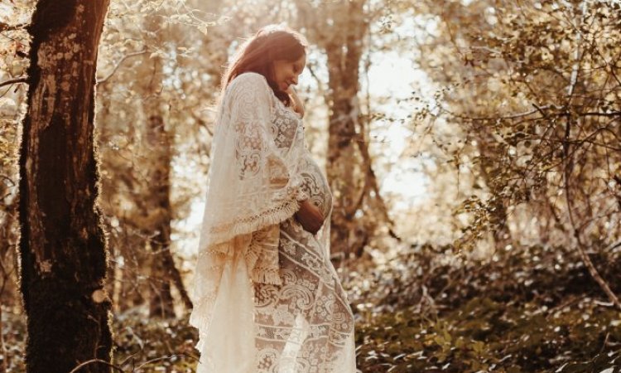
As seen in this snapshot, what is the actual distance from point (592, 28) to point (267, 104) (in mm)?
2402

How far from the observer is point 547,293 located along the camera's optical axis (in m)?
7.14

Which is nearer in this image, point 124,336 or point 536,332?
point 536,332

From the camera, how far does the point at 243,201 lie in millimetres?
3172

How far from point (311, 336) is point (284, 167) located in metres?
0.72

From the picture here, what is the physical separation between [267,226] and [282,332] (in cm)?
45

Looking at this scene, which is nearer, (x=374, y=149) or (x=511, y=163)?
(x=511, y=163)

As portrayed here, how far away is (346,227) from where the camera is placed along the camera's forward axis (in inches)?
434

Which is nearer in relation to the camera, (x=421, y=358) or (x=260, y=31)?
(x=260, y=31)

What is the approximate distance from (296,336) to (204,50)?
841 cm

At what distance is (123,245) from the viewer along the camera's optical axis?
19.4 feet

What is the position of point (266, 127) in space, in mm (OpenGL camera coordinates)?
(-191, 256, -3227)

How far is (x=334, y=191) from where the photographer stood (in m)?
11.4

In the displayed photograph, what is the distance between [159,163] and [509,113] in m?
5.04

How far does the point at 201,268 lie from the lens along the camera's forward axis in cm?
325

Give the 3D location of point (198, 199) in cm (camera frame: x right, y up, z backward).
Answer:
(-210, -24, -1395)

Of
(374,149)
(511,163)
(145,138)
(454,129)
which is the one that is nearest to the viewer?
(511,163)

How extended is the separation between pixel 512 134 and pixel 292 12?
8301 millimetres

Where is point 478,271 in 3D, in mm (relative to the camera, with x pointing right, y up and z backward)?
(1771, -892, -7848)

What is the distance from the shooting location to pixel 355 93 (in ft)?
39.1

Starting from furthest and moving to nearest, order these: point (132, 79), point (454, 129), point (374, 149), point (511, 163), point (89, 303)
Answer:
point (374, 149)
point (454, 129)
point (132, 79)
point (511, 163)
point (89, 303)

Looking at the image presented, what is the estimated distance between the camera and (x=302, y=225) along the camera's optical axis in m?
3.29

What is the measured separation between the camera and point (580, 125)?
16.2 feet
